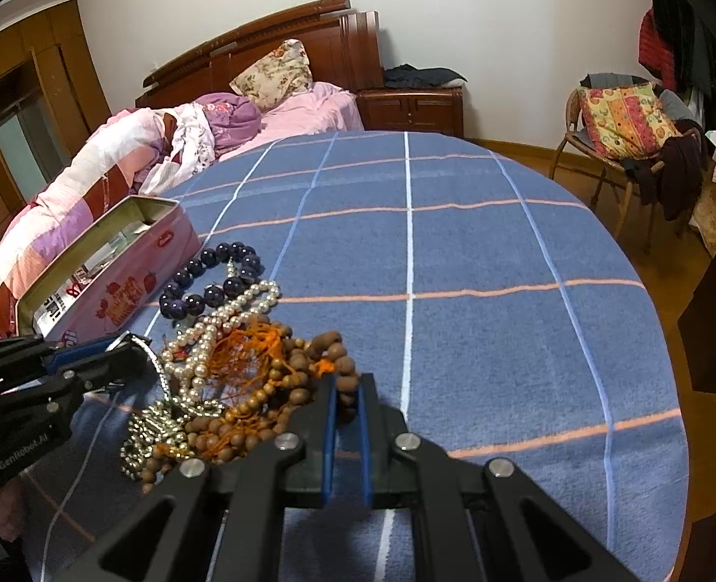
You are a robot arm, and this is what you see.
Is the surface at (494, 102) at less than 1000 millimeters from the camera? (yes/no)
No
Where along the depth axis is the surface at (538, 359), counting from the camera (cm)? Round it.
12 centimeters
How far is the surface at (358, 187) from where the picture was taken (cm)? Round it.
26 centimeters
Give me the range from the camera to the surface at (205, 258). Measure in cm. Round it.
22 centimeters
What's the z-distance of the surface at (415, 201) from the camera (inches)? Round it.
9 inches
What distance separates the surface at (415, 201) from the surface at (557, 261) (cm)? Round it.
12 centimeters
